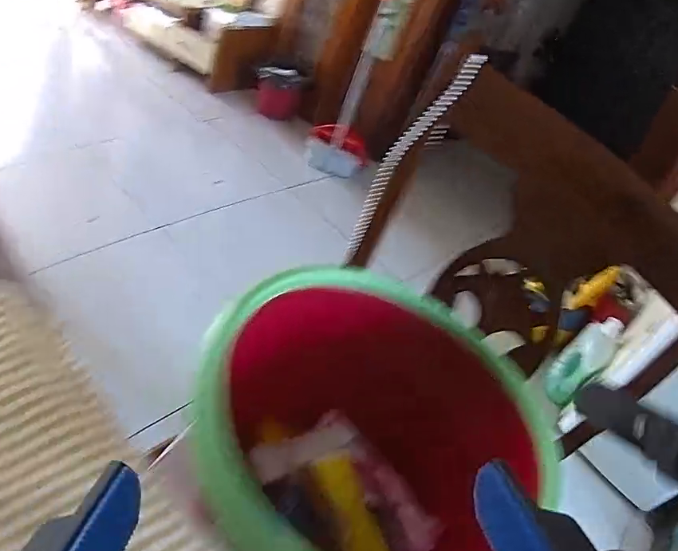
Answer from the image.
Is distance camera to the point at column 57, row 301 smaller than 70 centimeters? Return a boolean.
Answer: false
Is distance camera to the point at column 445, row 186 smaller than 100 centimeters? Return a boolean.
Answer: false
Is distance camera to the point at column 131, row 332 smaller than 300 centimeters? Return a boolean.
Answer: true
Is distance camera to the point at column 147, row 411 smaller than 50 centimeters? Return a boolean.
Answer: false
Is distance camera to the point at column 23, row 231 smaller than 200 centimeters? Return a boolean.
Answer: true
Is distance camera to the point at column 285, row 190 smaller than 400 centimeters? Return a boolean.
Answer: true
